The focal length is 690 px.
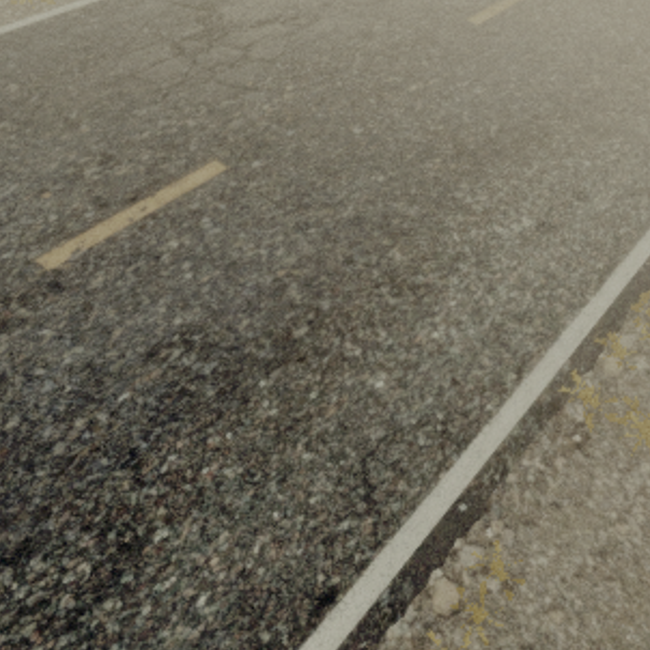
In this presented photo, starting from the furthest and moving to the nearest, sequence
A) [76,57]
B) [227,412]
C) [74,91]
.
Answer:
1. [76,57]
2. [74,91]
3. [227,412]

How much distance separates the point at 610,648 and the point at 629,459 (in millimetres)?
1655

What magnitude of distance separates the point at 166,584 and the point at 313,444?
150cm

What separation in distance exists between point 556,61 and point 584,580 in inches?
286

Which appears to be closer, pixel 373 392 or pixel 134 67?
pixel 373 392

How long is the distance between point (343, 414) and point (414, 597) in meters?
1.40

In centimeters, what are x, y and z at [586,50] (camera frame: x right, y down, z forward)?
(354, -380, 1033)

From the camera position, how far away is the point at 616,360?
673 cm

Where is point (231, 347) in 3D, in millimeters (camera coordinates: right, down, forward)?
(-786, 190, 5515)

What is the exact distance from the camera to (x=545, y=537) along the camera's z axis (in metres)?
5.36

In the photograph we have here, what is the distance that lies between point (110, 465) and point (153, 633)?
116 cm

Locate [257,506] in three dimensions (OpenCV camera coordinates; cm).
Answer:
(-49, 127, 472)

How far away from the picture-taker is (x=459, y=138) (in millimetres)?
8201

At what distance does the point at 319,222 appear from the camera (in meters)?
6.73

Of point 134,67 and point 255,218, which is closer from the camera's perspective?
point 255,218

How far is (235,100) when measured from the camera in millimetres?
7808

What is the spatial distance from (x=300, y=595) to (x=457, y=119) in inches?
237

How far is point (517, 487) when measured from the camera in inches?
220

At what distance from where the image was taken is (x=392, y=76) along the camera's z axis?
28.9 ft

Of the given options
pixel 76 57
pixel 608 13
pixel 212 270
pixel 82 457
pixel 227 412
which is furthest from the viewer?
pixel 608 13

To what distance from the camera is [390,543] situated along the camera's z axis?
4844mm

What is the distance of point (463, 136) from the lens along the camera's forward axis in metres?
8.25
